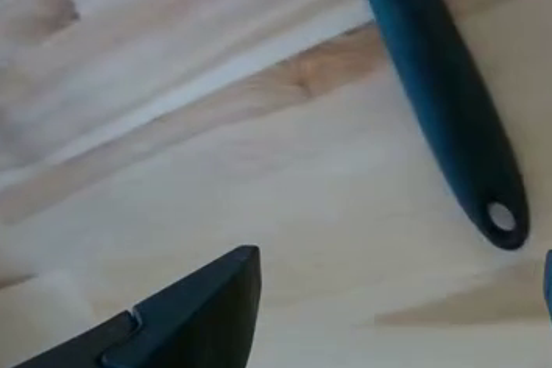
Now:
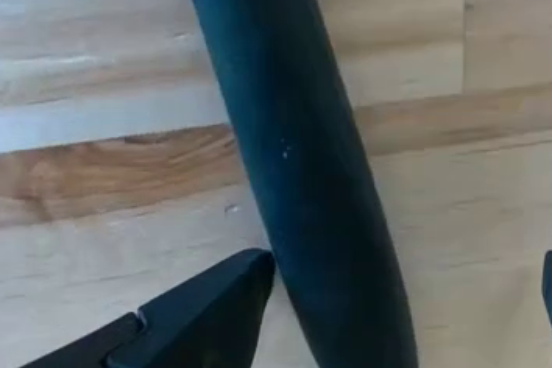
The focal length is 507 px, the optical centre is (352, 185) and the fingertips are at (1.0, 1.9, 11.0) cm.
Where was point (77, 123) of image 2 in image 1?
[321, 30]
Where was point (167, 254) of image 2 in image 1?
[375, 110]
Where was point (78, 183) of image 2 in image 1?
[325, 68]
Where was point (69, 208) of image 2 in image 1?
[321, 86]
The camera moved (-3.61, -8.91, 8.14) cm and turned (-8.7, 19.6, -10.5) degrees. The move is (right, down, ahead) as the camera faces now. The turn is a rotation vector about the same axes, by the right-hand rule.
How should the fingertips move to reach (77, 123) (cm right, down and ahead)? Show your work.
In image 1: (321, 30)
Lens distortion: small
Without the rotation = (321, 30) rotated by (8.7, -19.6, 10.5) degrees = (171, -96)
Shift in y = -96 - 123 = -219 px
Pixels from centre = -96 - 185 = -281 px
Depth = (focal length · move down - pixels from centre · move ahead) / shift = (507 · (-8.91) - (-281) · 8.14) / (-219) = (-4517.37 - (-2287.34)) / (-219) = -2230.03 / (-219) = 10.2 cm
Right of the camera = (x - centre x) · depth / focal length = (77 - 352) · 10.2 / 507 = -5.5 cm
Down from the camera = (y - centre y) · depth / focal length = (123 - 185) · 10.2 / 507 = -1.2 cm
Offset = (right, down, depth) - fingertips = (-5.5, -1.2, 10.2) - (1.0, 1.9, 11.0) = (-6.5, -3.1, -0.8) cm
Would closing now pinch that exact spot? no
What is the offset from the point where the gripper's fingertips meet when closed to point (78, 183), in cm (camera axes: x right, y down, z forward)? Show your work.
In image 1: (325, 68)
Lens distortion: small
Without the rotation = (325, 68) rotated by (8.7, -19.6, 10.5) degrees = (168, -50)
Shift in y = -50 - 183 = -233 px
Pixels from centre = -50 - 185 = -235 px
Depth = (focal length · move down - pixels from centre · move ahead) / shift = (507 · (-8.91) - (-235) · 8.14) / (-233) = (-4517.37 - (-1912.9)) / (-233) = -2604.47 / (-233) = 11.2 cm
Right of the camera = (x - centre x) · depth / focal length = (78 - 352) · 11.2 / 507 = -6.1 cm
Down from the camera = (y - centre y) · depth / focal length = (183 - 185) · 11.2 / 507 = 0.0 cm
Offset = (right, down, depth) - fingertips = (-6.1, 0.0, 11.2) - (1.0, 1.9, 11.0) = (-7.1, -1.9, 0.2) cm
Would closing now pinch that exact spot? no
